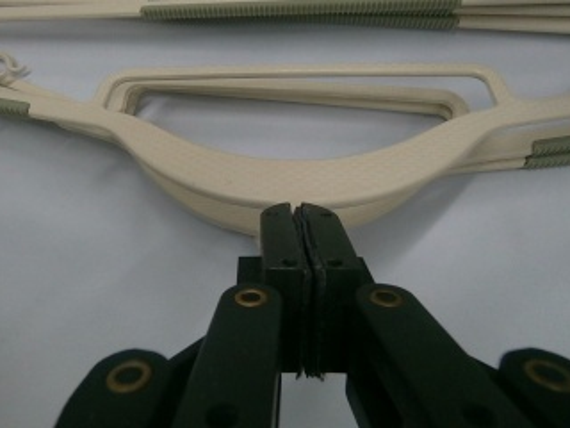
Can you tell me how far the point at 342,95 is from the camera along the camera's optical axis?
0.17 m

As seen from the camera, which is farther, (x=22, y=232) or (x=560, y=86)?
(x=560, y=86)

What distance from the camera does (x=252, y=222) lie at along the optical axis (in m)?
0.14

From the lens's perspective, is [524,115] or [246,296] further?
[524,115]

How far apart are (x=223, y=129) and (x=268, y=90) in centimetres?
2.7

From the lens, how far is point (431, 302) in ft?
0.48

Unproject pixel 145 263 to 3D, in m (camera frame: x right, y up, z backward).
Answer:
(-0.056, -0.020, -0.152)

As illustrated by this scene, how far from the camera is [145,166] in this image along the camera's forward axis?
0.13 meters

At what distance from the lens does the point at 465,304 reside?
0.482 feet

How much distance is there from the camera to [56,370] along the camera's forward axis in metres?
0.14

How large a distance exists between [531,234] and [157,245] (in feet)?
0.48

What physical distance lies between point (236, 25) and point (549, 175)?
0.16m

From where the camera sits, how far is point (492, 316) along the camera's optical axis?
145 mm

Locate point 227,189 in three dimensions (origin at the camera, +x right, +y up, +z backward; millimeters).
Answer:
(-17, 7, -109)

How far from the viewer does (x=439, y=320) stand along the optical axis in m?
0.14

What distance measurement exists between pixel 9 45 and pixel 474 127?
230 millimetres

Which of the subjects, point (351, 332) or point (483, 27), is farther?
point (483, 27)

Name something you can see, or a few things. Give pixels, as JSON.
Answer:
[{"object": "hangers", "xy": [280, 173]}]
